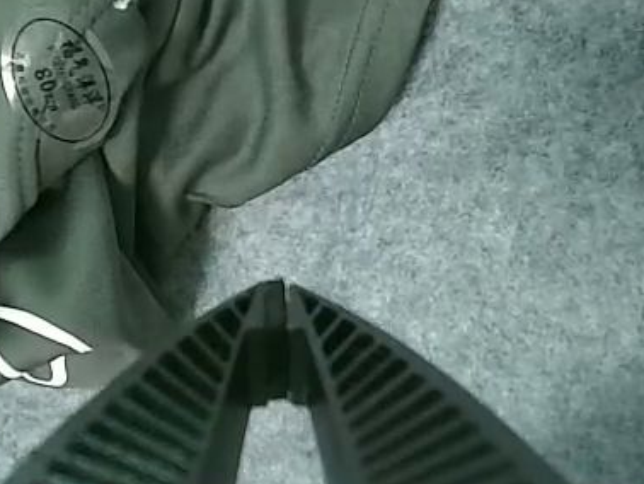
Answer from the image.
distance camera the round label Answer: roughly 18.7 centimetres
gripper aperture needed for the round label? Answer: roughly 3.0 centimetres
